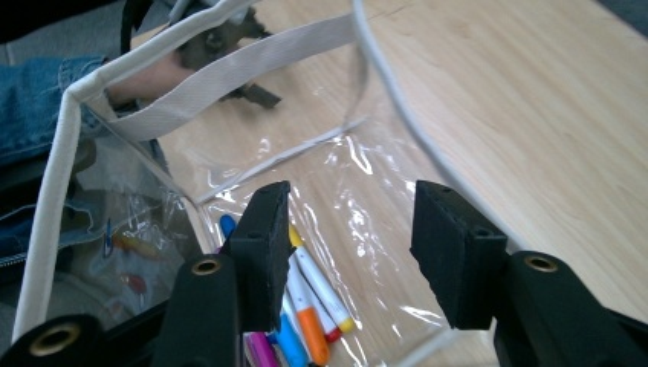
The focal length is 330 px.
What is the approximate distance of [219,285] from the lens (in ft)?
0.208

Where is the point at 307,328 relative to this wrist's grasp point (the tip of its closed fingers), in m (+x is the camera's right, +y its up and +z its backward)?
(-0.022, -0.118, -0.178)

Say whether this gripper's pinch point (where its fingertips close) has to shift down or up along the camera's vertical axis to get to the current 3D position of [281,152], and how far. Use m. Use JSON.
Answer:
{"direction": "up", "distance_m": 0.045}

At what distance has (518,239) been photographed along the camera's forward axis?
1.085ft

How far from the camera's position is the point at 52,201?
149 millimetres

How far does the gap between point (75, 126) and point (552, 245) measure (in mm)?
398

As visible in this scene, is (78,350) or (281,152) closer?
(78,350)

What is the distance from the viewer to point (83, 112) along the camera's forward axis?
170 millimetres

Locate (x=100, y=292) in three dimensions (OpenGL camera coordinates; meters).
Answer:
(-0.225, -0.110, -0.333)

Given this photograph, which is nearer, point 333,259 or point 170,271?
point 333,259

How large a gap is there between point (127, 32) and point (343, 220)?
0.331 metres

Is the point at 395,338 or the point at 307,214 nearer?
the point at 395,338

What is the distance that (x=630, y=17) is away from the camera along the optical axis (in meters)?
0.433

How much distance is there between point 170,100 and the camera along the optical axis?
0.215 m

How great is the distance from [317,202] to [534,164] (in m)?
0.242

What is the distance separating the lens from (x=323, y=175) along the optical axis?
36.9cm

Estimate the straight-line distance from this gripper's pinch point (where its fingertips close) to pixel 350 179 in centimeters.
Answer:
25.4

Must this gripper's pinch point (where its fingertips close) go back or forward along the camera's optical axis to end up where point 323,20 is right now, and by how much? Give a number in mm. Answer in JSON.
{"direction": "forward", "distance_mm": 122}

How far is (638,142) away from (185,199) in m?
0.504

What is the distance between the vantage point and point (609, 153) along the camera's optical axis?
36.2 centimetres

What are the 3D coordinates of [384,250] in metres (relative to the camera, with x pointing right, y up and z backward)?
(0.062, -0.066, -0.334)

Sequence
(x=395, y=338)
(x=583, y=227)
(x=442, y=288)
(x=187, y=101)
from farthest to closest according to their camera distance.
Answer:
(x=583, y=227), (x=395, y=338), (x=187, y=101), (x=442, y=288)

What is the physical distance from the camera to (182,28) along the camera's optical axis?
7.38 inches

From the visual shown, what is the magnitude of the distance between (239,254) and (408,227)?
0.291 m

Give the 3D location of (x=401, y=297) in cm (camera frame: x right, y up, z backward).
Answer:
(7.5, -10.8, -31.6)

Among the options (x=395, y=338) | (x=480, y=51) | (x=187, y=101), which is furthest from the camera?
(x=480, y=51)

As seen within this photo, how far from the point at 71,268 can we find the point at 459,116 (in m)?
0.458
